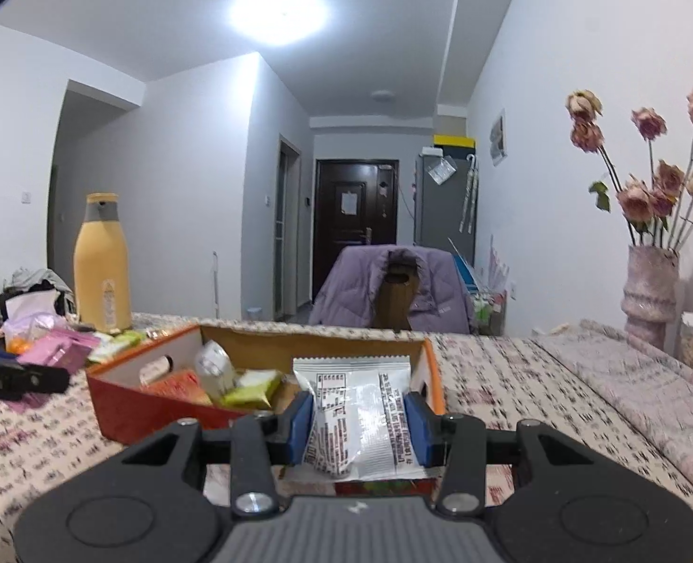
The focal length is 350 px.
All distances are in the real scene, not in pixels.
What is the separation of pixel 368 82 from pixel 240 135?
1587 mm

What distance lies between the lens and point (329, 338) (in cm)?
44.3

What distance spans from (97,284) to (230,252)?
90.06 inches

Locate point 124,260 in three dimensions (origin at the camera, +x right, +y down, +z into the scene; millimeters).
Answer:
(-494, -59, 670)

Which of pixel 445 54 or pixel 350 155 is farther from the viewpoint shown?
pixel 350 155

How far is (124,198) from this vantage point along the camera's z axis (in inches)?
114.96

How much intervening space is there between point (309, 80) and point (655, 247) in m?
3.71

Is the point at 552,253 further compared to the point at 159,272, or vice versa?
the point at 159,272

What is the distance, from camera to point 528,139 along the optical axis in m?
1.57

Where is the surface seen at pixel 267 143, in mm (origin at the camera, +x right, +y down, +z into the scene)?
(-766, -1341, 3168)

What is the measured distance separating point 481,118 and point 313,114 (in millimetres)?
2550

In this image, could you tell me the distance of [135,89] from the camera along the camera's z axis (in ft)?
8.94

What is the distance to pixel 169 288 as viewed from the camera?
9.607ft

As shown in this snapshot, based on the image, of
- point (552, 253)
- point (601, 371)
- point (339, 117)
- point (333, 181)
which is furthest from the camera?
point (333, 181)

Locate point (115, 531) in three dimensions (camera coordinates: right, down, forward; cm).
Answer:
(-3.8, 3.9, 3.7)

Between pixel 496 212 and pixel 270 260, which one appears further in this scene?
pixel 270 260

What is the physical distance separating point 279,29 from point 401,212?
298.2 centimetres

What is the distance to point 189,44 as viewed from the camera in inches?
92.44

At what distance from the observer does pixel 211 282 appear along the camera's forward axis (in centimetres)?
287.8

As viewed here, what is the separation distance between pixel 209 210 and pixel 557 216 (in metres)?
2.59

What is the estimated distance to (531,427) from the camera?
0.08 meters

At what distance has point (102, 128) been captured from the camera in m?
2.90

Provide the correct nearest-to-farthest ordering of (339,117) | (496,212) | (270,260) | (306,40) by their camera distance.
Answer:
(496,212) < (306,40) < (270,260) < (339,117)
